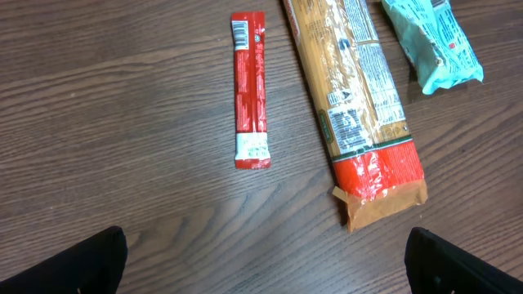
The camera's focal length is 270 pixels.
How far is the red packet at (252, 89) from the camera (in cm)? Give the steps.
Physical span ≈ 2.9 cm
Edge pixels: (234, 90), (265, 89)
Apparent span = √((265 - 234)² + (90 - 89)²) = 31 px
Distance from the camera = focal length · physical span / apparent span = 270 · 2.9 / 31 = 25.3 cm
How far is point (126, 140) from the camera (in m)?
0.241
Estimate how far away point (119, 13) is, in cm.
25.3
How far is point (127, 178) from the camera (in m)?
0.237
